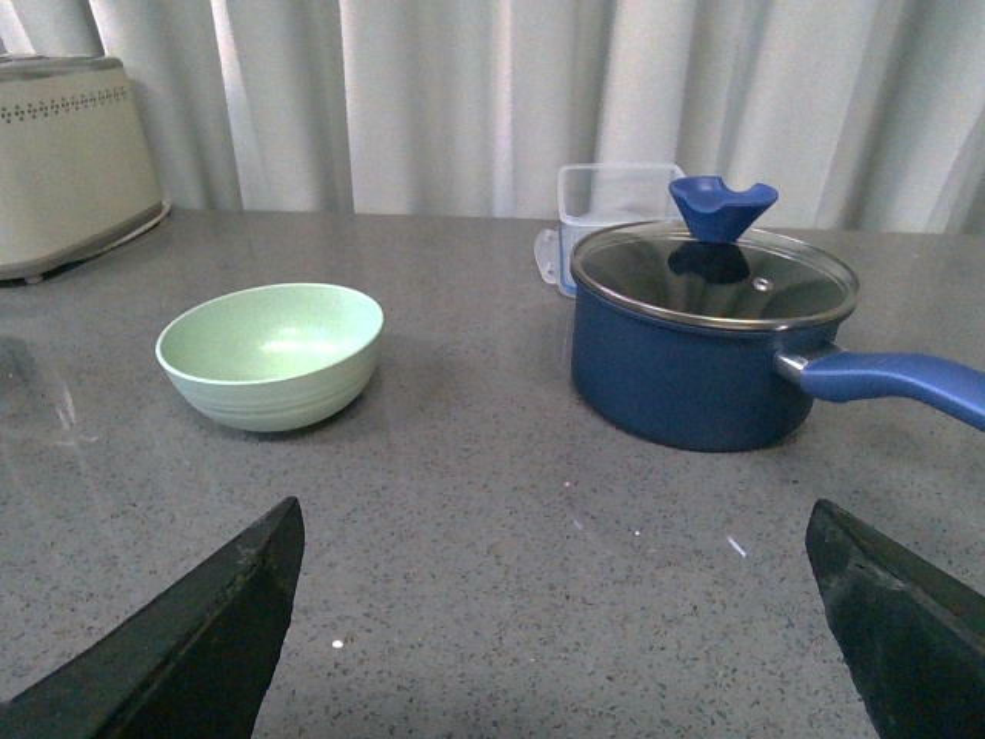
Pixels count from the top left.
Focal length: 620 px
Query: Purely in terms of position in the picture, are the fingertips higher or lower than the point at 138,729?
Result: higher
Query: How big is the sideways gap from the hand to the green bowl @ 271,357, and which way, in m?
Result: left 0.169 metres
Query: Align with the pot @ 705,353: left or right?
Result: right
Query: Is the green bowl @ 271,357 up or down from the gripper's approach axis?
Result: down
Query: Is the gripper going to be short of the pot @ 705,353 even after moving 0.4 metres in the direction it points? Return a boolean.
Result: false
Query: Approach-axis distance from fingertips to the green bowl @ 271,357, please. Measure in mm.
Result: 312 millimetres
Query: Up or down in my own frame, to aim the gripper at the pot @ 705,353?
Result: down
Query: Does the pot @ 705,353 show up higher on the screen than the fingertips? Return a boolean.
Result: true
